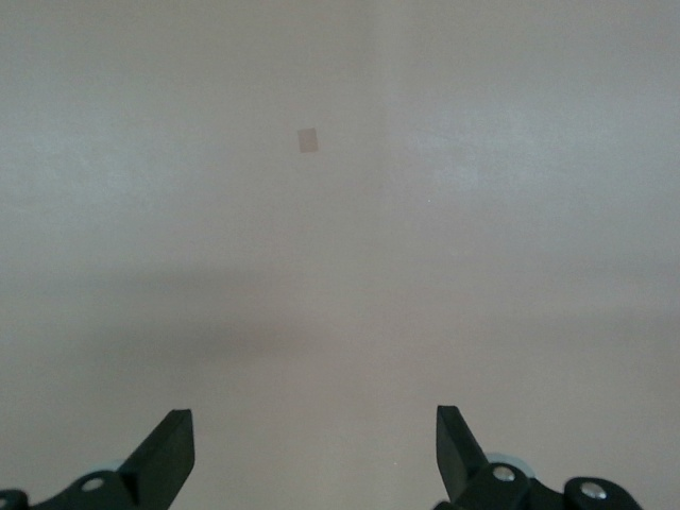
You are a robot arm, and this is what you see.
[request] How far apart, point to point, are the point at column 532, row 184 and the point at column 434, row 405? [m]
[reply] 0.331 metres
[request] Distance, the point at column 475, row 360 to the point at column 12, row 176? [m]
[reply] 0.663 metres
[request] Along the viewing direction, how far away is the point at column 12, row 176? [m]
[reply] 0.529 metres
